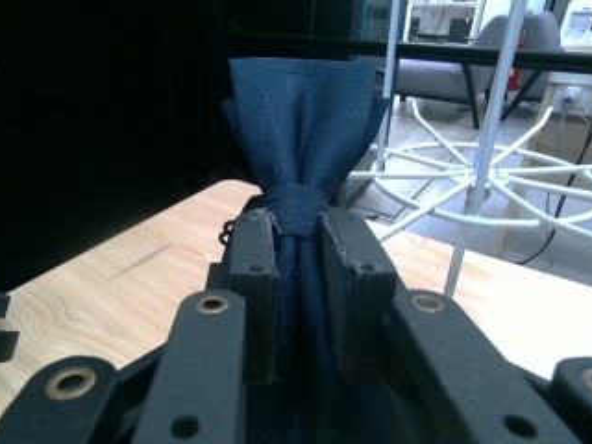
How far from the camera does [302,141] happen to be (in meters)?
0.123

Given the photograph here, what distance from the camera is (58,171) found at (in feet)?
3.477

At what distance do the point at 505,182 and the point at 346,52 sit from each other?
1138mm

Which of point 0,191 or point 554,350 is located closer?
point 554,350

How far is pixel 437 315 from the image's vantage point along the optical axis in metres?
0.070

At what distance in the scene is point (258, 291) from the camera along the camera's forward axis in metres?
0.076

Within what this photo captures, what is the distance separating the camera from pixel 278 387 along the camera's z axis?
0.090 meters

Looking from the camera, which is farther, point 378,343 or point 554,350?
point 554,350

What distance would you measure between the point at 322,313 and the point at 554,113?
4.776 ft

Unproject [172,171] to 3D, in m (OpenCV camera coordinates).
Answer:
(-0.451, -0.186, 1.440)

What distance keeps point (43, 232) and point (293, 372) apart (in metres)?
1.215

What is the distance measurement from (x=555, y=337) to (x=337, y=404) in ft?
1.255

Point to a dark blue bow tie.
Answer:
(298,130)

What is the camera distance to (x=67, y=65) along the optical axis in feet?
3.272

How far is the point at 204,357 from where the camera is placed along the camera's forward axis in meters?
0.057

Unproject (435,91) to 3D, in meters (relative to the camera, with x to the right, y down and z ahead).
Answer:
(1.023, -0.963, 3.050)

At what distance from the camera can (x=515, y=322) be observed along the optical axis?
0.401 metres

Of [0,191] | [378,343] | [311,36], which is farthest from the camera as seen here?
[311,36]
